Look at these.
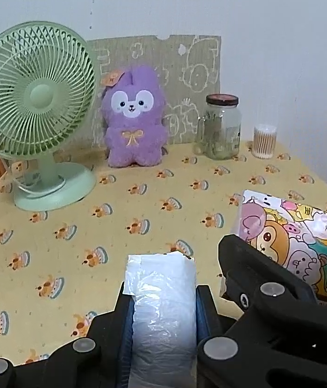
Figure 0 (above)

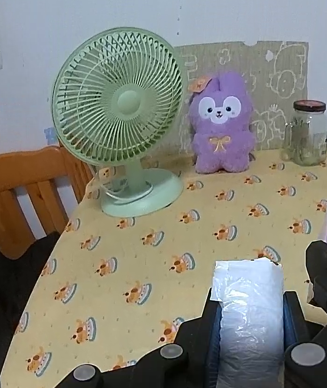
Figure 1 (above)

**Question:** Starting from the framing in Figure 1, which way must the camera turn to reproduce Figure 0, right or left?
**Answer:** Right.

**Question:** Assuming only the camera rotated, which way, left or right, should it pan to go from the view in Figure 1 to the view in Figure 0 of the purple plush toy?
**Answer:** Right.

